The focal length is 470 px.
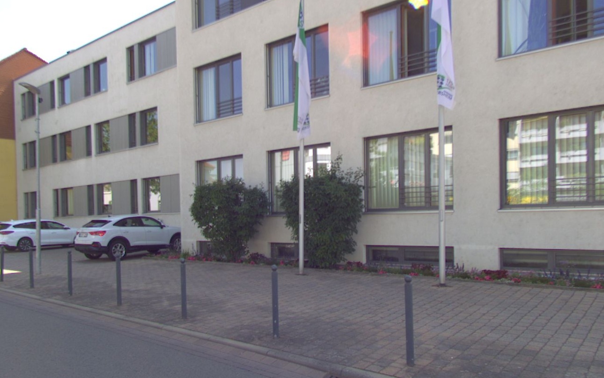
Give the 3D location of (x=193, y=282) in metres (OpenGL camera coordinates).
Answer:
(-2.49, -2.09, -10.46)

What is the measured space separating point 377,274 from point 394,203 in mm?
2763

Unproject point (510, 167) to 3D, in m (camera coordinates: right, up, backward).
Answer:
(4.59, 0.45, -10.72)

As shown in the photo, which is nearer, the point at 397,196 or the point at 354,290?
the point at 354,290

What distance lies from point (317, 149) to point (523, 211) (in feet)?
18.8

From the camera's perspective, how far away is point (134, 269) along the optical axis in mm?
13341

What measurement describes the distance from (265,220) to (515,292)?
787 cm

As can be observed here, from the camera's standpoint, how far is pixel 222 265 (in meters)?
13.4

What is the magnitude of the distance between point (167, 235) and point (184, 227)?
1149 millimetres

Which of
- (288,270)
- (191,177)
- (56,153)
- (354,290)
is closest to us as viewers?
(354,290)

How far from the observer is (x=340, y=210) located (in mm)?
11232

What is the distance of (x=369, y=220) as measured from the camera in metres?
12.4

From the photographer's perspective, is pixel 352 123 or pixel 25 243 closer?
pixel 352 123

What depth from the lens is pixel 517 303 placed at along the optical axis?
751cm

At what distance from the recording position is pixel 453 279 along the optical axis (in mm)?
9554

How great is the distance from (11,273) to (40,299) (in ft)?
18.0

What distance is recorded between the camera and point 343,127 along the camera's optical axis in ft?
42.5

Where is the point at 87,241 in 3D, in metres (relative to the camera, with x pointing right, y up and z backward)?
(-7.32, -1.73, -15.33)

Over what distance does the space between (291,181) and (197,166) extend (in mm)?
5706

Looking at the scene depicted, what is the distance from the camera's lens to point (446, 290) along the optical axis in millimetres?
8707

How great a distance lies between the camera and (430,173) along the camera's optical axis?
1174 centimetres

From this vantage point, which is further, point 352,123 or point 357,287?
point 352,123

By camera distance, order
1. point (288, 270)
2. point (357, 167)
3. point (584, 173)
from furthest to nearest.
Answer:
1. point (357, 167)
2. point (288, 270)
3. point (584, 173)
